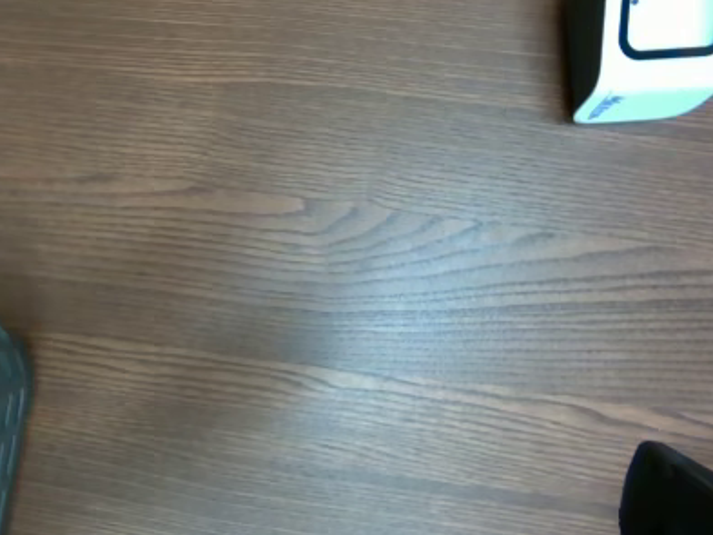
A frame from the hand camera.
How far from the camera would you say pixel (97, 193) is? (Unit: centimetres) 42.6 centimetres
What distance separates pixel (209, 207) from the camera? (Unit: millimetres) 436 millimetres
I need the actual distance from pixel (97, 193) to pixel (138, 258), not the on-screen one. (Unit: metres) 0.060 metres
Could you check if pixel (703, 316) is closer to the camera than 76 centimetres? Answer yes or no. yes
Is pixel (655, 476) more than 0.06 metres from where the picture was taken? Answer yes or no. yes
